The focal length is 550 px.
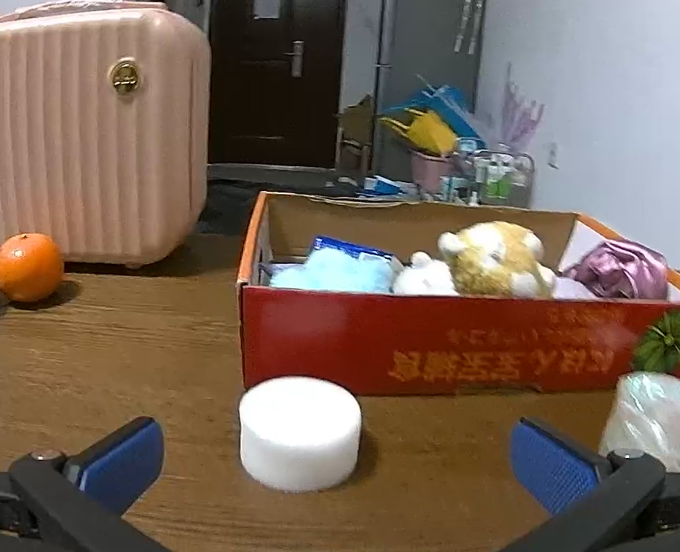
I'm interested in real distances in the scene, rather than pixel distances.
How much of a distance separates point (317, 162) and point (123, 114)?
14.786 ft

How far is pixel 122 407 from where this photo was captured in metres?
0.296

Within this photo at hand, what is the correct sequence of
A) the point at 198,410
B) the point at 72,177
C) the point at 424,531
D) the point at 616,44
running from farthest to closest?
the point at 616,44, the point at 72,177, the point at 198,410, the point at 424,531

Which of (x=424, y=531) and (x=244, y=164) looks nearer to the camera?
(x=424, y=531)

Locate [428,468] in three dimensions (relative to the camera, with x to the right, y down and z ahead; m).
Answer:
(0.046, 0.100, 0.270)

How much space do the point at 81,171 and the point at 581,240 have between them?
19.17 inches

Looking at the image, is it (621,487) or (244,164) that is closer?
(621,487)

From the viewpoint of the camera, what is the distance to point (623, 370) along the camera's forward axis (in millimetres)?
339

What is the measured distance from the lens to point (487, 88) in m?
2.692

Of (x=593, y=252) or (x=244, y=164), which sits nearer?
(x=593, y=252)

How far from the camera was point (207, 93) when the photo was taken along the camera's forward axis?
52.8 centimetres

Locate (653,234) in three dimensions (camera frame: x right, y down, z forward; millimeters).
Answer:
(761, -104, 1171)

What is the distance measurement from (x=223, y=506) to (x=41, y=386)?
0.155m

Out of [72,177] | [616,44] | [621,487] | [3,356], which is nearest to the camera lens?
[621,487]

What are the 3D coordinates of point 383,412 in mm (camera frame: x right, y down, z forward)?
(26, 80, 315)

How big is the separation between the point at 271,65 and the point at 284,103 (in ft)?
1.189

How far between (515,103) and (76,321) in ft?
7.303

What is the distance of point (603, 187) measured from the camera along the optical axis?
1441 millimetres

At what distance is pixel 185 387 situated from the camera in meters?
0.323

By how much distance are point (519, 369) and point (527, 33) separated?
2184mm

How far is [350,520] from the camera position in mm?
233

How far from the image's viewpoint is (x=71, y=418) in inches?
11.04

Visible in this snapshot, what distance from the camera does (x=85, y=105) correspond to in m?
0.415
